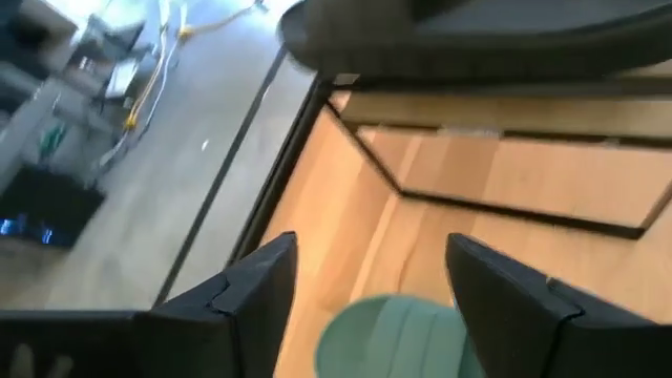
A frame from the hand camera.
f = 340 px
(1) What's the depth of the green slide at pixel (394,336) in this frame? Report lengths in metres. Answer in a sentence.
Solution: Looking through the camera, the green slide at pixel (394,336) is about 0.261 metres away.
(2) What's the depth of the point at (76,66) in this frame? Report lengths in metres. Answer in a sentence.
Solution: Looking through the camera, the point at (76,66) is about 2.840 metres away.
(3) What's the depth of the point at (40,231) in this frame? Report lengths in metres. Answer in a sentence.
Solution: Looking through the camera, the point at (40,231) is about 2.156 metres away.
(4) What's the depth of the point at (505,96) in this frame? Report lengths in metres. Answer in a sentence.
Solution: Looking through the camera, the point at (505,96) is about 0.177 metres away.
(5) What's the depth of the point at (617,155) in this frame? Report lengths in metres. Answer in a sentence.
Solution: Looking through the camera, the point at (617,155) is about 0.288 metres away.
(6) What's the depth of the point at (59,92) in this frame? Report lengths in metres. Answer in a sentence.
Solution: Looking through the camera, the point at (59,92) is about 2.549 metres away.
